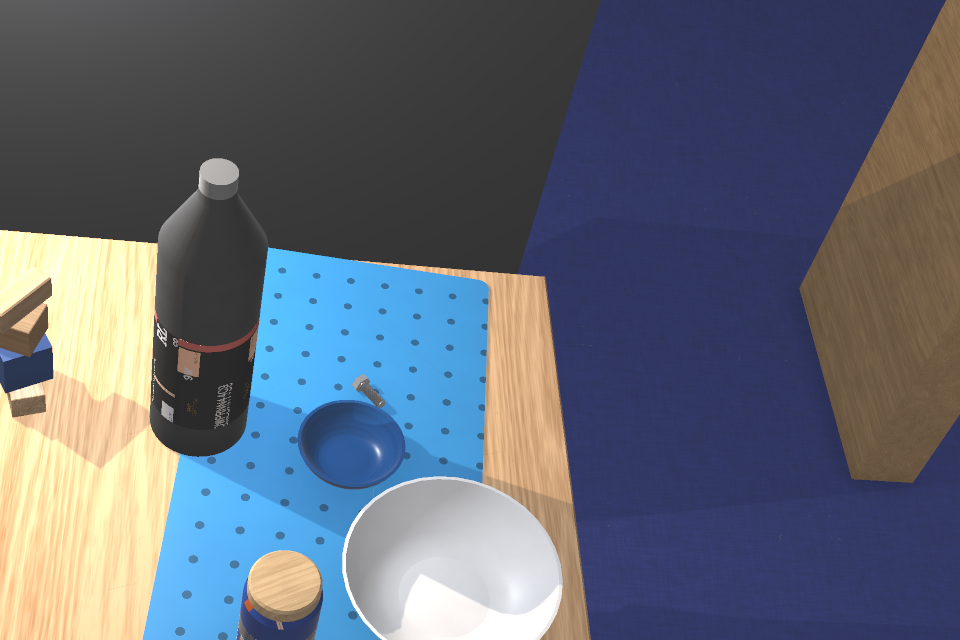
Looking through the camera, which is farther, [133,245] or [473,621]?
[133,245]

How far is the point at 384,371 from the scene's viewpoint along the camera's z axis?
1466 millimetres

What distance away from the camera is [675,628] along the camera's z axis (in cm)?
218.1

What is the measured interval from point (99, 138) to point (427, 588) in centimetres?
62.4

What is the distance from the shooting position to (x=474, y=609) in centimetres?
130.4

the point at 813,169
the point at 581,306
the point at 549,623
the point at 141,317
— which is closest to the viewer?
the point at 549,623

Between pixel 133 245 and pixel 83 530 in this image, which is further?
pixel 133 245

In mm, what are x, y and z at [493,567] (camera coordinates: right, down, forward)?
(12, 219, 1332)

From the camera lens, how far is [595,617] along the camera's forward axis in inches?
85.35

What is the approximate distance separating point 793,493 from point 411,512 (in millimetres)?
1201

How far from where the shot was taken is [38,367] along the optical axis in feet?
4.381

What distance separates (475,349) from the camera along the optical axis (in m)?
1.508

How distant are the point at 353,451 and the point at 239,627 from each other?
240 mm

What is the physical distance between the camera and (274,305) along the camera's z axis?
1.496 m

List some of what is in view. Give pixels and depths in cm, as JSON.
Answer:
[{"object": "bowl", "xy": [451, 564], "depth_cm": 132.9}]

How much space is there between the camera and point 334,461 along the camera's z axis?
4.525 ft

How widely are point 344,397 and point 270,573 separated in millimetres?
300

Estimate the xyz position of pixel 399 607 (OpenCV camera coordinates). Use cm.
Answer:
(-6.9, 24.6, 129.1)
